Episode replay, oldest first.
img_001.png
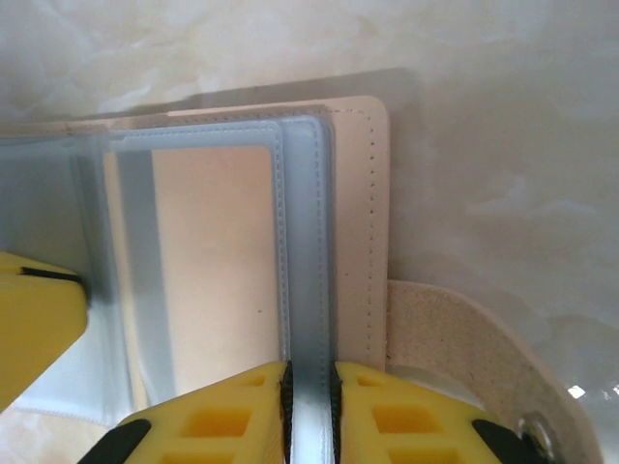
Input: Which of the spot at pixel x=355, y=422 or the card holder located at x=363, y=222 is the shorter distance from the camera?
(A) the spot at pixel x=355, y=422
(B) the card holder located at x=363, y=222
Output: A
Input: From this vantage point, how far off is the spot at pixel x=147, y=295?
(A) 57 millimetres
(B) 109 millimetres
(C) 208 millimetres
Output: B
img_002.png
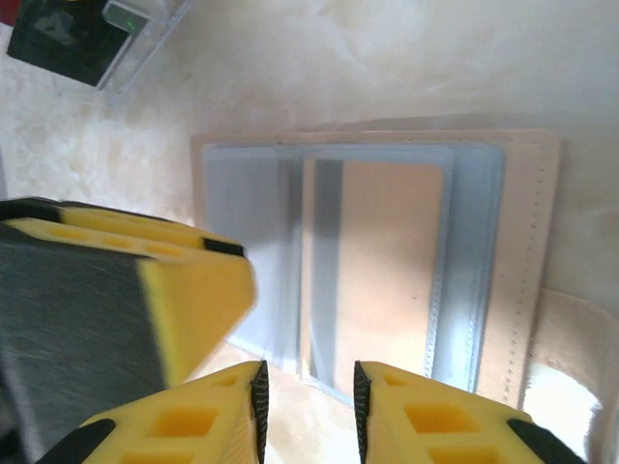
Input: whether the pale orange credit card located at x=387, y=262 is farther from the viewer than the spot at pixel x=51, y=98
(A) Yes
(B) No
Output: B
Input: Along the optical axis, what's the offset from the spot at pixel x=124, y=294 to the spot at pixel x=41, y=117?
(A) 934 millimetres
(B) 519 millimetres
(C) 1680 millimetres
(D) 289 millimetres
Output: D
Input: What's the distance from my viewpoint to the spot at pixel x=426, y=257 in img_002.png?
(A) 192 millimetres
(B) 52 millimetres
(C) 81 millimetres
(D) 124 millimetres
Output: D
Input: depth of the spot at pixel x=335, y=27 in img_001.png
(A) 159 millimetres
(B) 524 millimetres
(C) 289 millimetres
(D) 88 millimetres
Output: D
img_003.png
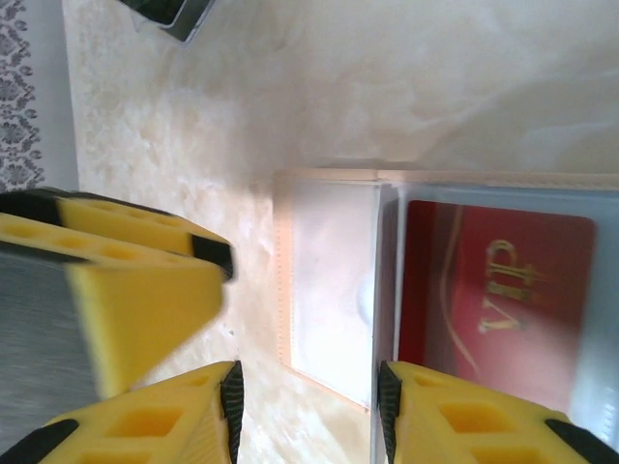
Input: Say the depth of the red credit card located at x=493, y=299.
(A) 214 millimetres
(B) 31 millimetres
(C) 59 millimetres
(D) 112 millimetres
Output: D
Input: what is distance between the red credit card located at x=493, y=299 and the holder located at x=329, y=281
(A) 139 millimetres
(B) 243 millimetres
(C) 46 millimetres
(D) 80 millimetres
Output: D
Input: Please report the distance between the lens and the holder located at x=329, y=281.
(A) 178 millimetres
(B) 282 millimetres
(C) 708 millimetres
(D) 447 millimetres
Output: A
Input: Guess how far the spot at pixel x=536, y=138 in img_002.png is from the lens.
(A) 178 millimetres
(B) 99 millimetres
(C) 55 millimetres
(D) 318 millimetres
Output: B
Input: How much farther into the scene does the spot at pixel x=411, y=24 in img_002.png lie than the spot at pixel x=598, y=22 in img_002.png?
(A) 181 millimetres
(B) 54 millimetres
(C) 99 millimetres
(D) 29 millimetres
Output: D
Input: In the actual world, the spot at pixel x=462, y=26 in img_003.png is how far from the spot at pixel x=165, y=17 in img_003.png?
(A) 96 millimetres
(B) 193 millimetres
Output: B
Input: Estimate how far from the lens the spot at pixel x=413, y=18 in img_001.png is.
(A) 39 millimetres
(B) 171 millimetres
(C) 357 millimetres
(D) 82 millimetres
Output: D
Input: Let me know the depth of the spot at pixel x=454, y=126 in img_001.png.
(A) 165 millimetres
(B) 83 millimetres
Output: B
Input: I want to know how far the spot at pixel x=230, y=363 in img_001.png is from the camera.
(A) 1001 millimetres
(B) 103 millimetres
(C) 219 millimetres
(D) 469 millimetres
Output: B
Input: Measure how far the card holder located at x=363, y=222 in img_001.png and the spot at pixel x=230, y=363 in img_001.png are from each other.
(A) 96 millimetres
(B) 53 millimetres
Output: B
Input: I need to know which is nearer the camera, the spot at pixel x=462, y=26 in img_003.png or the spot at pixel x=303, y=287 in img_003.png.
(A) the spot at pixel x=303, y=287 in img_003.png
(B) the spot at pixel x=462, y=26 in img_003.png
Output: B
